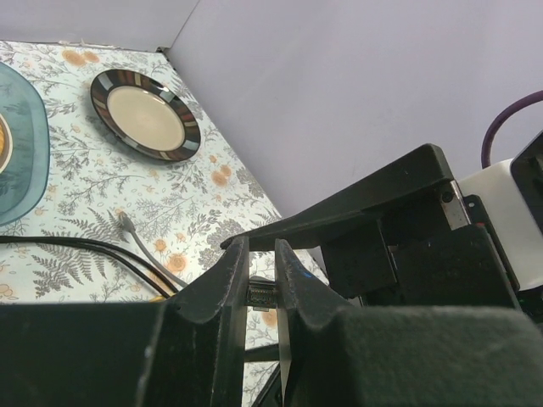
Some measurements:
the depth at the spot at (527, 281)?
roughly 6.1 inches
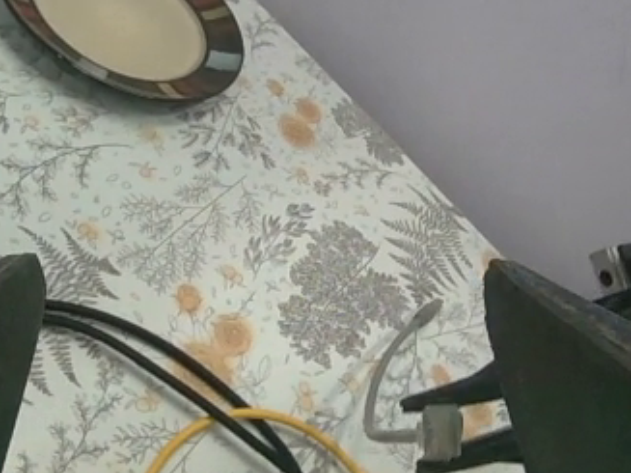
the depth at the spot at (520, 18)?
roughly 27.8 inches
